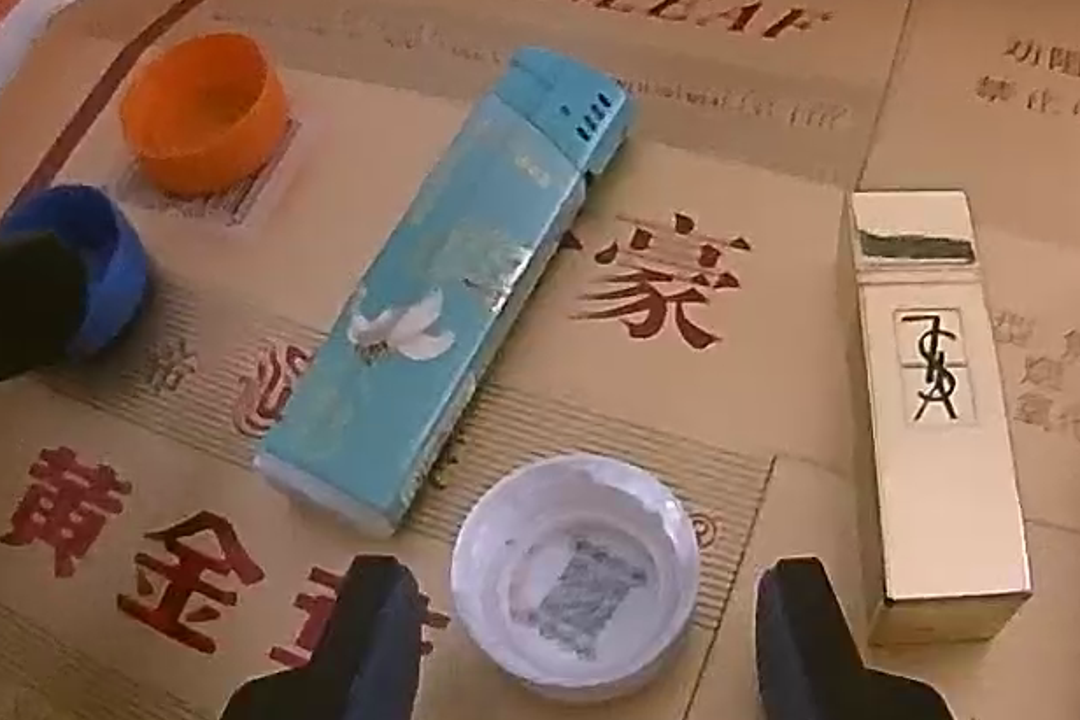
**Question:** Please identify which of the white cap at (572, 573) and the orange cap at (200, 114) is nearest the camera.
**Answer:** It's the white cap.

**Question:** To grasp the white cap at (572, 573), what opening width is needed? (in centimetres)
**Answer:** The white cap at (572, 573): about 3.1cm.

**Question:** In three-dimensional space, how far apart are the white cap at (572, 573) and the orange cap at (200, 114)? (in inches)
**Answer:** About 4.4in apart.

